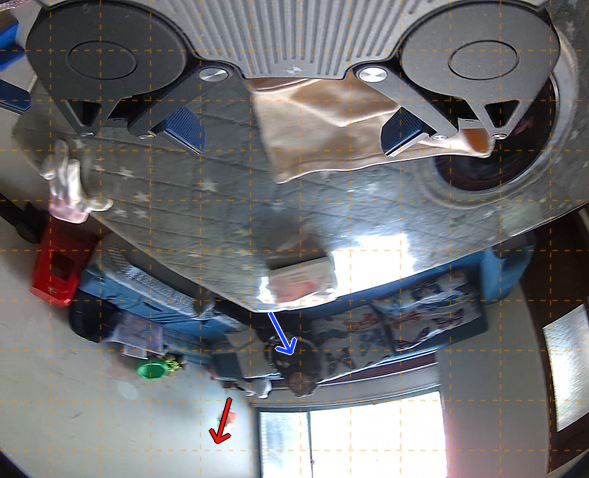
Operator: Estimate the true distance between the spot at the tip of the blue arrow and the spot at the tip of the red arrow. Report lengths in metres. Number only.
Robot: 1.51
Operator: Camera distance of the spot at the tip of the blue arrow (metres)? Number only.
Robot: 1.72
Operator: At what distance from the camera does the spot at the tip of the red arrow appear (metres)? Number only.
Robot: 1.98
